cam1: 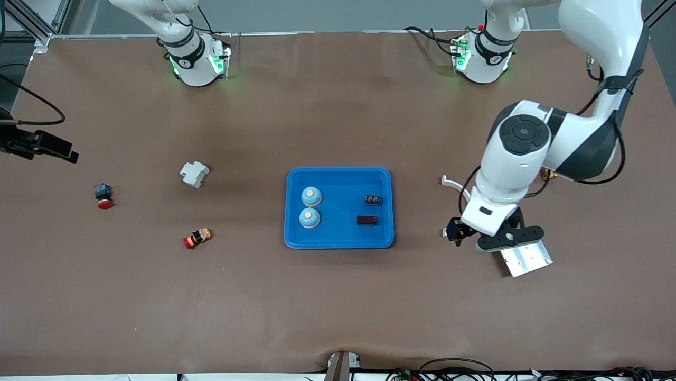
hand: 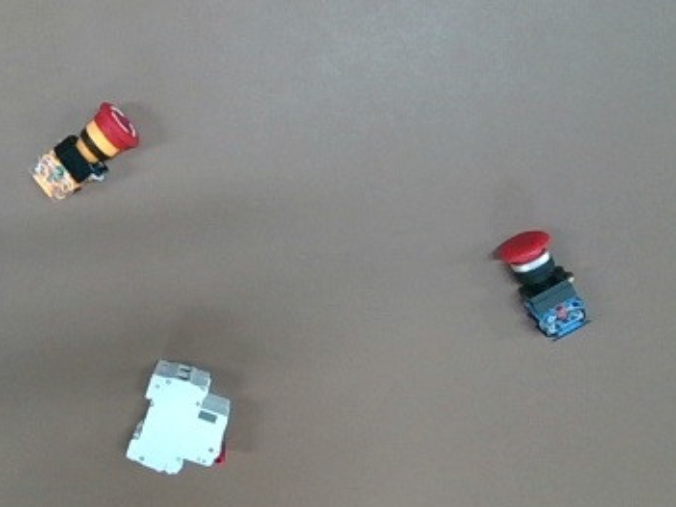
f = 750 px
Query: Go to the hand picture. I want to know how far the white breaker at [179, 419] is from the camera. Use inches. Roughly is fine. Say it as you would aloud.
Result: Twenty-two inches.
